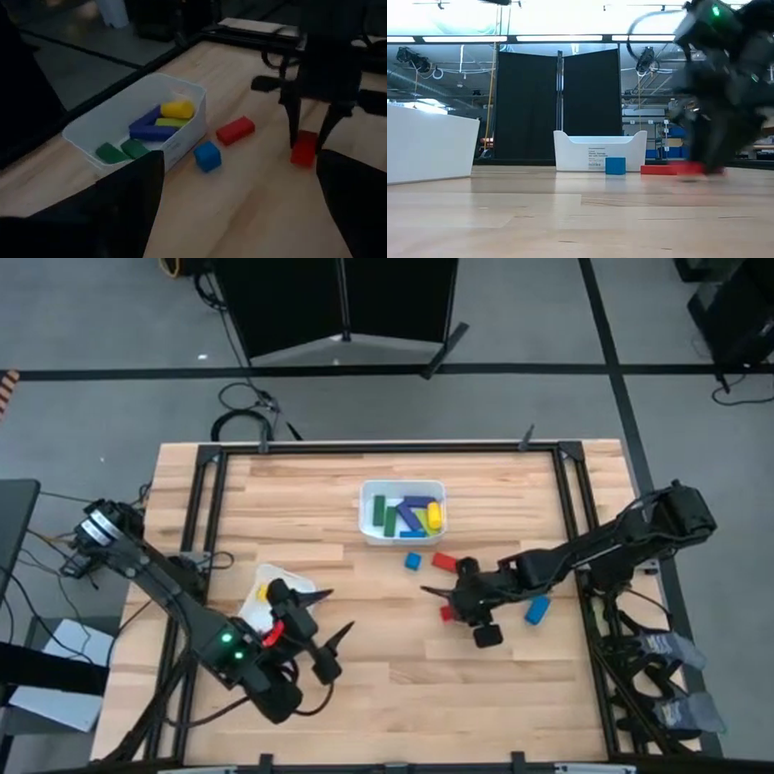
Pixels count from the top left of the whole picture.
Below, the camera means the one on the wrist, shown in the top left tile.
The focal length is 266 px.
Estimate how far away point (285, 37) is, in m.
0.708
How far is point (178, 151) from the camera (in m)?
0.407
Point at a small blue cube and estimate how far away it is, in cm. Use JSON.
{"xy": [208, 156], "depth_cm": 38.6}
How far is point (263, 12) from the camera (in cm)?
327.2
